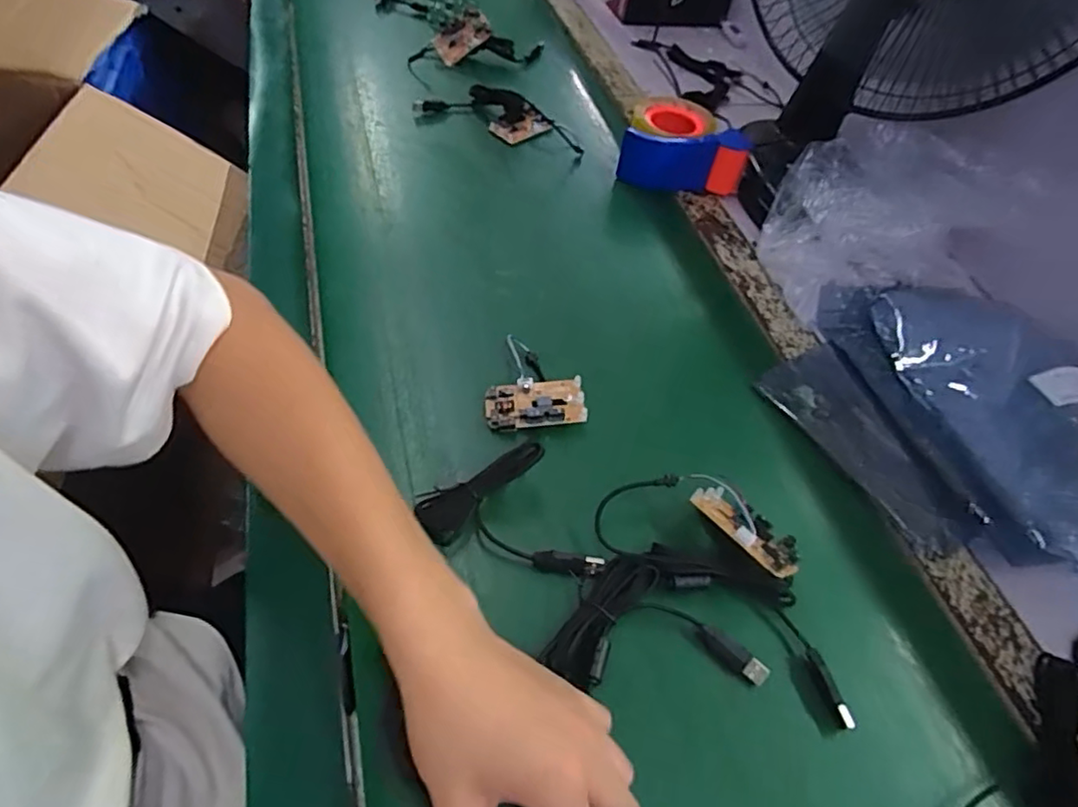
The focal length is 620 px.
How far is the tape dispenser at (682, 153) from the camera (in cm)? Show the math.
Edges: (620, 147), (750, 147)
True span ≈ 15.6 cm
Span in the image = 750 - 620 = 130 px
Distance from the camera = focal length * true span / span in the image = 620 * 15.6 / 130 = 74.4 cm
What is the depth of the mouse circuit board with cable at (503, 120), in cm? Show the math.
Edges: (415, 102), (583, 156)
True span ≈ 21.7 cm
Span in the image = sqrt((583 - 415)^2 + (156 - 102)^2) = 176 px
Distance from the camera = focal length * true span / span in the image = 620 * 21.7 / 176 = 76.4 cm
